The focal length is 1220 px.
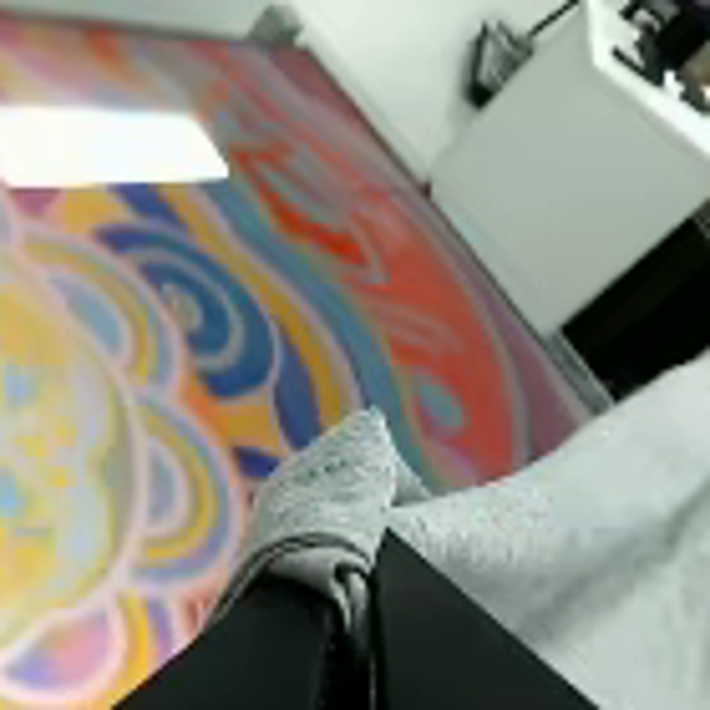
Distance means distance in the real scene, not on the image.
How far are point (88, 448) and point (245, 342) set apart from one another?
0.709 feet

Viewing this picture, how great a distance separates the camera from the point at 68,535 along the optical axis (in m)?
0.759

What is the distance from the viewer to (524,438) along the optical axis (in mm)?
1169

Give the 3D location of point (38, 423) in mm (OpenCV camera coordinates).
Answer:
(-210, 45, 805)

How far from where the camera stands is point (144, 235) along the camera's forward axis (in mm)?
1012

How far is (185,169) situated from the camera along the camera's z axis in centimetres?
111.4

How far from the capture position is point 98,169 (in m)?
1.032

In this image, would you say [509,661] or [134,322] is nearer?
[509,661]

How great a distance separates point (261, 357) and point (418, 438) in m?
0.162

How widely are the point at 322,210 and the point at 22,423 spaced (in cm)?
49.8

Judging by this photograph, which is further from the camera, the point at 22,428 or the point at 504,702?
the point at 22,428

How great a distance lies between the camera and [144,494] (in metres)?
0.822

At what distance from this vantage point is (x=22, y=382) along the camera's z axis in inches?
32.26

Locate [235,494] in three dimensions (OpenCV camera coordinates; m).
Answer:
(-0.086, 0.101, 0.877)

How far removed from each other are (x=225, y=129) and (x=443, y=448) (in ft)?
1.286

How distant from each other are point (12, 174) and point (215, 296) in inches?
7.38

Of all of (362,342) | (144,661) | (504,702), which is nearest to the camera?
(504,702)

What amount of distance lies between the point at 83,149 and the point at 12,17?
0.556ft

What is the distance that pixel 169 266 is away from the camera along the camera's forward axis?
1007 millimetres

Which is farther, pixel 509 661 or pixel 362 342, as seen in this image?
pixel 362 342

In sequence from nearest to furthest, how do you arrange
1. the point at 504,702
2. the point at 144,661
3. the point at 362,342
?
the point at 504,702
the point at 144,661
the point at 362,342

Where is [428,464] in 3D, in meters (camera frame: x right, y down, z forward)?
(0.063, 0.094, 1.046)

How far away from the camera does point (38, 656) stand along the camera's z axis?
13.2cm
